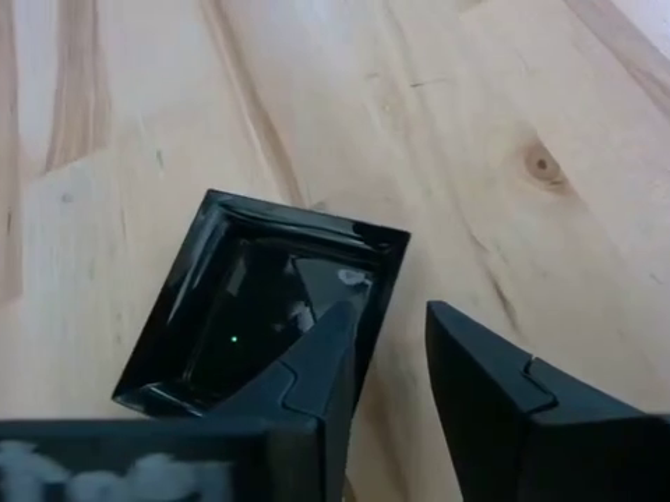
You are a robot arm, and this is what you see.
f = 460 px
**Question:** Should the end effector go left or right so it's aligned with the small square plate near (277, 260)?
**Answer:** left

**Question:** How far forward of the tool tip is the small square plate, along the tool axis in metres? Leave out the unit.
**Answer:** 0.026

